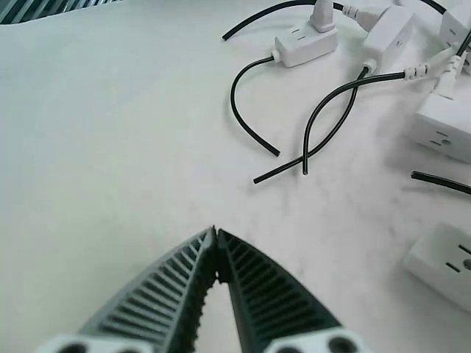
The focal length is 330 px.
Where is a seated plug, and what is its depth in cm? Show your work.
Position in the image: (322, 15)
Endpoints: (309, 17), (332, 15)
Size in the image = sqrt((332 - 309)**2 + (17 - 15)**2) = 23 px
True size ~ 1.9 cm
Distance = focal length * true size / size in the image = 330 * 1.9 / 23 = 27.3 cm
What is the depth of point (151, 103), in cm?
31.5
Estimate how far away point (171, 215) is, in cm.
24.3
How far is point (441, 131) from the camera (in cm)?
20.1
